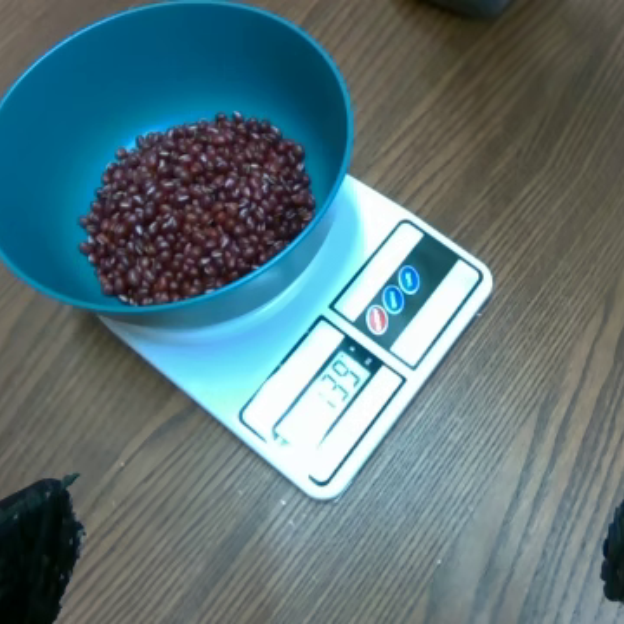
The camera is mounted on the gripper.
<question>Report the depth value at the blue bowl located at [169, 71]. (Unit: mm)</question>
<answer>299</answer>
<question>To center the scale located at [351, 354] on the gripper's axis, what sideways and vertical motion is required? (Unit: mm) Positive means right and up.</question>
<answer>(-1, -72)</answer>
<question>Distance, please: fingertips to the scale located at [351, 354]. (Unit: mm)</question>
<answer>192</answer>
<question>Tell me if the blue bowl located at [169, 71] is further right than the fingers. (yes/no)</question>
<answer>no</answer>
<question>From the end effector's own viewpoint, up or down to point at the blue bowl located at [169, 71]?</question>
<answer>up</answer>
